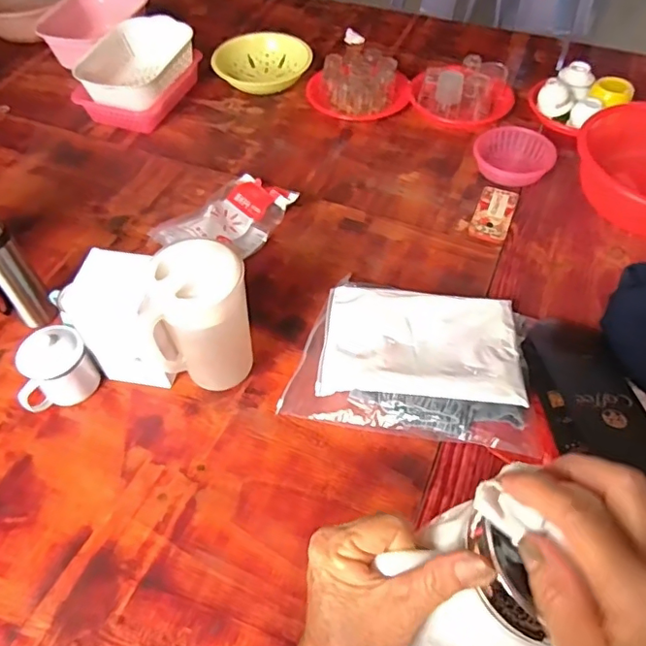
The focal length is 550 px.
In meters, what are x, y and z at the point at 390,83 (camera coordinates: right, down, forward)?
(0.168, -0.597, 1.366)

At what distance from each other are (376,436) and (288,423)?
0.136m

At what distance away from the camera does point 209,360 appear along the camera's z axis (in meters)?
0.822

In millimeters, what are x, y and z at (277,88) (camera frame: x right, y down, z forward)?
(-118, -610, 1425)

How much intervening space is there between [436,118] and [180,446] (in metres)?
1.004

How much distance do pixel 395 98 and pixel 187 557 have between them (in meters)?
1.159

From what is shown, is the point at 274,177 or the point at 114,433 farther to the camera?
the point at 274,177

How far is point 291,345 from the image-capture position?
36.40 inches

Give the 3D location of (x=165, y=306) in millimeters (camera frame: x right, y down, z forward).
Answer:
(-204, -21, 709)

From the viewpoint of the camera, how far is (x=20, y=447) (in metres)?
0.825

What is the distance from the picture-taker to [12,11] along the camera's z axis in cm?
164.5

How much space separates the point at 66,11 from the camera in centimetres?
152.1

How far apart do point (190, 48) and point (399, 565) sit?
137.3cm

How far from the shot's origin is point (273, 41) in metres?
1.475

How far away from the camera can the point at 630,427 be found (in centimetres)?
72.3

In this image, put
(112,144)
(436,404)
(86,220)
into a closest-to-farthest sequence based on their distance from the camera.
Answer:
1. (436,404)
2. (86,220)
3. (112,144)

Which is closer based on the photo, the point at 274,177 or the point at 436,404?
the point at 436,404

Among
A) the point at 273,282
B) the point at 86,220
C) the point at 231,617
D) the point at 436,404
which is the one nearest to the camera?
the point at 231,617

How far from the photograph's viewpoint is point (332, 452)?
81.1cm

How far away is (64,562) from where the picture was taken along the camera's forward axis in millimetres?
727

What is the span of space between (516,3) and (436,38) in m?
0.562

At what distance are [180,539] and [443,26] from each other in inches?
62.43

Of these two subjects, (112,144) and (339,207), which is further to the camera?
(112,144)
